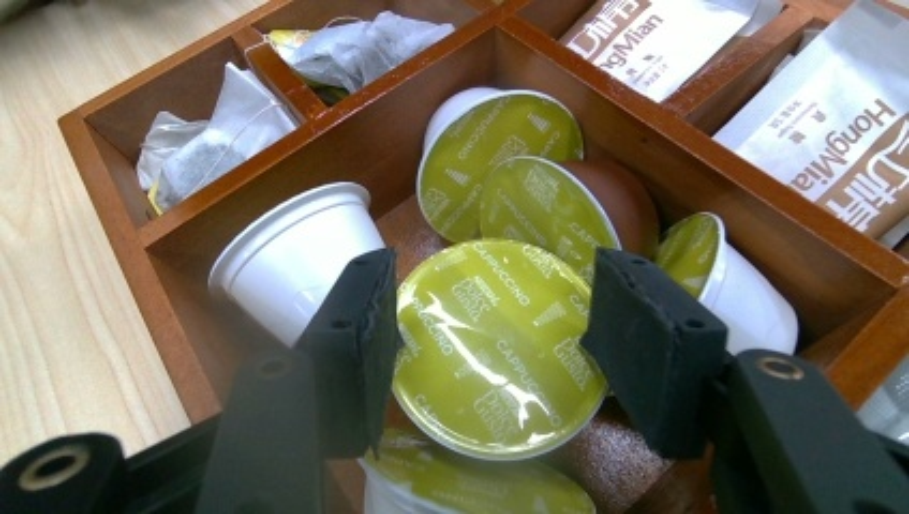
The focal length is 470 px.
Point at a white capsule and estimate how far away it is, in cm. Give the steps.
Position in the image: (292, 258)
Edges: (245, 310), (362, 185)
Span in pixels = √((362 - 245)² + (310 - 185)²) = 171 px
Physical span ≈ 4.7 cm
Distance = focal length × physical span / span in pixels = 470 × 4.7 / 171 = 12.9 cm
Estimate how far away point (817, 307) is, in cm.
10.6
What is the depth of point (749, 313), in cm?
9.7
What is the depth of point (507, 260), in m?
0.12
